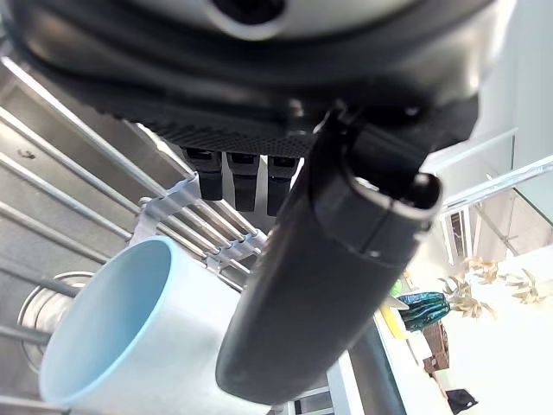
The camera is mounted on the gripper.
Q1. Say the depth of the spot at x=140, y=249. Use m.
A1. I'd estimate 0.144 metres.

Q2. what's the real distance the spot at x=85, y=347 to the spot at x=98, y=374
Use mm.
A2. My estimate is 16 millimetres.

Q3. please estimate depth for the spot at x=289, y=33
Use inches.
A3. Around 1.6 inches.

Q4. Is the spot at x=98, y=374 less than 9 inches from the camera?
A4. Yes.

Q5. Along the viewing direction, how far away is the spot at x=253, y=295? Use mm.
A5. I'd say 76 millimetres.

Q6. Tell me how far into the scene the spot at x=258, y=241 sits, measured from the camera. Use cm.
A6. Depth: 30.8 centimetres.

